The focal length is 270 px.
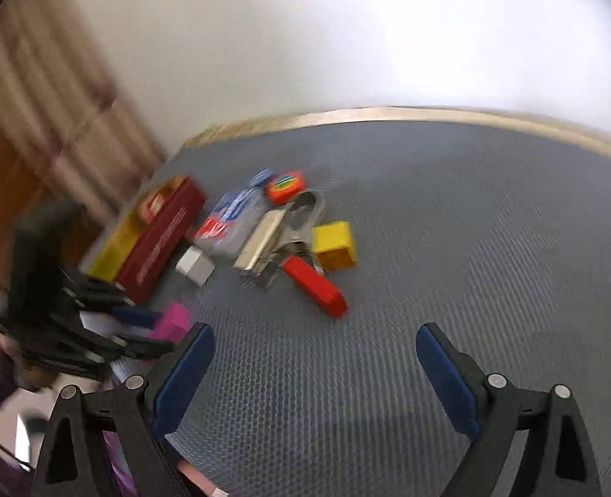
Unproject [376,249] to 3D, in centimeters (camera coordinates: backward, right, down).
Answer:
(-23.0, 6.3, 0.1)

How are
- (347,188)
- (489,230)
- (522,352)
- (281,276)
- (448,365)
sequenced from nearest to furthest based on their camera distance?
(448,365), (522,352), (489,230), (281,276), (347,188)

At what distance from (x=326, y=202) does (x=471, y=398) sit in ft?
0.844

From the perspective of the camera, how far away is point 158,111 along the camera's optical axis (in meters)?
0.740

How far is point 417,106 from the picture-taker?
390 millimetres

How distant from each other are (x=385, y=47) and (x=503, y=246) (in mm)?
362

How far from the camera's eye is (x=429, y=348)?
0.290ft

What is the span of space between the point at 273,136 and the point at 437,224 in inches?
14.42

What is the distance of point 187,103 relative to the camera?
659 mm

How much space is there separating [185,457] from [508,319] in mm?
291

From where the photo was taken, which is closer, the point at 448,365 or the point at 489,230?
the point at 448,365

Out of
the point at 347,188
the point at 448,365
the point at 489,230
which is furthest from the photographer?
the point at 347,188

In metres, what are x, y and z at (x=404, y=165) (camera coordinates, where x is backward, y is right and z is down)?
(-0.284, 0.114, -0.097)

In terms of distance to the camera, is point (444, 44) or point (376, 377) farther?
point (444, 44)

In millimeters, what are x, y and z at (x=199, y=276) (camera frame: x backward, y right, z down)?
(-286, -121, 31)

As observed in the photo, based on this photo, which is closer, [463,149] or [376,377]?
[376,377]

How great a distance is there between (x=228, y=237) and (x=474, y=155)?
0.962 feet

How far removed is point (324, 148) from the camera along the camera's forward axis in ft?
1.226

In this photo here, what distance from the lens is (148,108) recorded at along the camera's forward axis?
2.464ft

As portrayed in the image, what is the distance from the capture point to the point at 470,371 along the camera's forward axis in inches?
2.63

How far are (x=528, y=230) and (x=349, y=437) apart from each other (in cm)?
22.2

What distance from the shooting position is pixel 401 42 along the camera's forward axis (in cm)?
30.8

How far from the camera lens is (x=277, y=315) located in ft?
0.751
